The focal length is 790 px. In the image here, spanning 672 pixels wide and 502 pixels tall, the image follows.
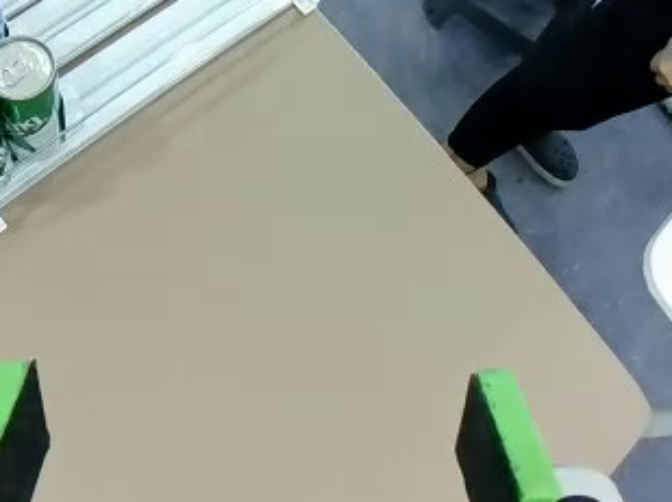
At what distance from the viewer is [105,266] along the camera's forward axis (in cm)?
62.7

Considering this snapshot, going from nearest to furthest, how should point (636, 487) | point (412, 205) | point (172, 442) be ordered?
1. point (172, 442)
2. point (412, 205)
3. point (636, 487)

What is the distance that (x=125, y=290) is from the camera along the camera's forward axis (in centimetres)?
62.7

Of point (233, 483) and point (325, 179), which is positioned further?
point (325, 179)

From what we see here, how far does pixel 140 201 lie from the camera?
646mm

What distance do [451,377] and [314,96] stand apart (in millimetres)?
282

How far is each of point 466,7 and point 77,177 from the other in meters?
1.32

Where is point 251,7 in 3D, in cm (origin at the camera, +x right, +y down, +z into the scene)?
(-7.8, -22.9, 71.1)

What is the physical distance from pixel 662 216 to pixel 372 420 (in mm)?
1500

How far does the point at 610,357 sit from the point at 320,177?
0.33 meters

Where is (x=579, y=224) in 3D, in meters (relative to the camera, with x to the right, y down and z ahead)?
(0.586, -0.053, 1.823)

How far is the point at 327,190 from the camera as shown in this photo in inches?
27.29

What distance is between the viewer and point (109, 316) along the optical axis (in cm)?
61.9

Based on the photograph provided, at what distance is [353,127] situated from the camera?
0.71m

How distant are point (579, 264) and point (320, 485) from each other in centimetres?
131.4

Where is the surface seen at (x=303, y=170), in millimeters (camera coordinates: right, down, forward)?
(-28, -71, 692)

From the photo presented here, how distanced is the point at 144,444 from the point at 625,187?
1.58 metres

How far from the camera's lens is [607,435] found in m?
0.71

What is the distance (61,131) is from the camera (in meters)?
0.62

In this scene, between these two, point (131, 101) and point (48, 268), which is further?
point (131, 101)

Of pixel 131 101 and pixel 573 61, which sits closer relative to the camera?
pixel 131 101

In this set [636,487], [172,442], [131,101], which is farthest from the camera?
[636,487]

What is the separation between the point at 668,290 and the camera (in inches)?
30.59
